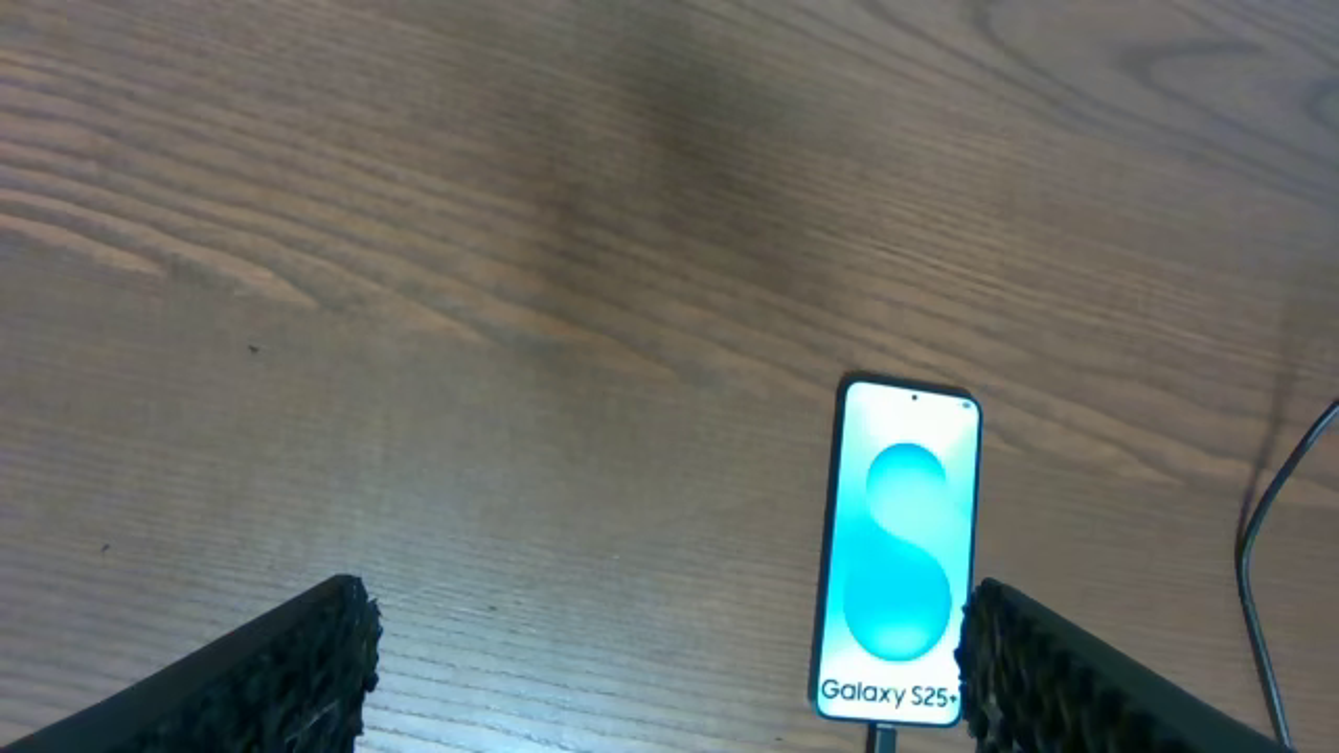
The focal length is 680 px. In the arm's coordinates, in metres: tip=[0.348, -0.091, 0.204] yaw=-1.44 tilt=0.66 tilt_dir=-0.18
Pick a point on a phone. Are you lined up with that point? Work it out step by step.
Phone: at (900, 530)
Where the gripper would land if lowered straight down: (560, 530)
Error right in the image ≈ 0.159 m
Error up in the image ≈ -0.001 m
Image right, in the arm's axes = (cos(yaw), sin(yaw)) = (cos(-1.44), sin(-1.44)) = (0.130, -0.991)
Image up, in the arm's axes = (-sin(yaw), cos(yaw)) = (0.991, 0.130)
Move = error right · image right + error up · image up = 0.159 · (0.130, -0.991) + (-0.001) · (0.991, 0.130) = (0.020, -0.158) m
Goal = tip + move = (0.348, -0.091) + (0.020, -0.158) = (0.368, -0.249) m
Length of the move = √(0.020² + (-0.158)²) = 0.159 m
Lined up (within 0.02 m)? 0.159 ≥ 0.02, so no
